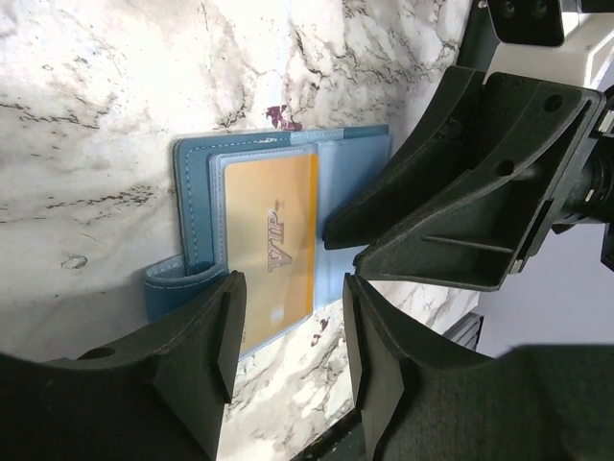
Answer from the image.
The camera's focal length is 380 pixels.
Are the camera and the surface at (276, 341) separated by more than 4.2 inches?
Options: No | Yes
Yes
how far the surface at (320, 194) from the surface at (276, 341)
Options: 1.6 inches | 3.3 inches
3.3 inches
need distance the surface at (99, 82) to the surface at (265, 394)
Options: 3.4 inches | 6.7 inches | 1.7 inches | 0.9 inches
6.7 inches
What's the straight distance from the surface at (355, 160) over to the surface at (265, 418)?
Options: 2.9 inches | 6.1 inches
6.1 inches
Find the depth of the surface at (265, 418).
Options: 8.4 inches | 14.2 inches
8.4 inches
